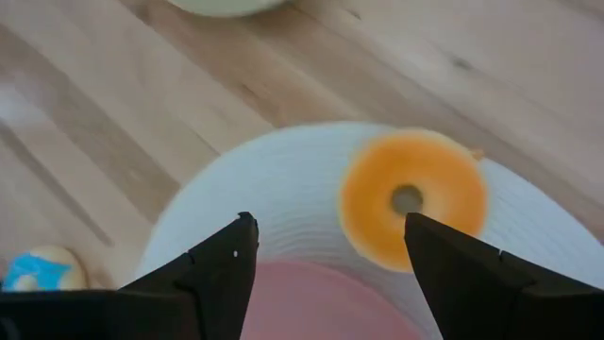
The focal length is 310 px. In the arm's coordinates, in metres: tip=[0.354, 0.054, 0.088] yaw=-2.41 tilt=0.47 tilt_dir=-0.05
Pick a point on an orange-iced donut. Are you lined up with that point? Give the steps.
Orange-iced donut: pixel (412, 199)
Going straight down, the gripper lands at: (362, 200)
Error right in the image ≈ 0.027 m
Error up in the image ≈ 0.002 m
Image right, in the arm's axes = (cos(yaw), sin(yaw)) = (cos(-2.41), sin(-2.41)) = (-0.744, -0.668)
Image up, in the arm's axes = (-sin(yaw), cos(yaw)) = (0.668, -0.744)
Move = error right * image right + error up * image up = 0.027 * (-0.744, -0.668) + 0.002 * (0.668, -0.744) = (-0.019, -0.020) m
New position = tip + move = (0.354, 0.054) + (-0.019, -0.020) = (0.335, 0.034) m
Distance to move = sqrt((-0.019)^2 + (-0.020)^2) = 0.028 m
Lined up (within 0.02 m)? 0.028 >= 0.02, so no
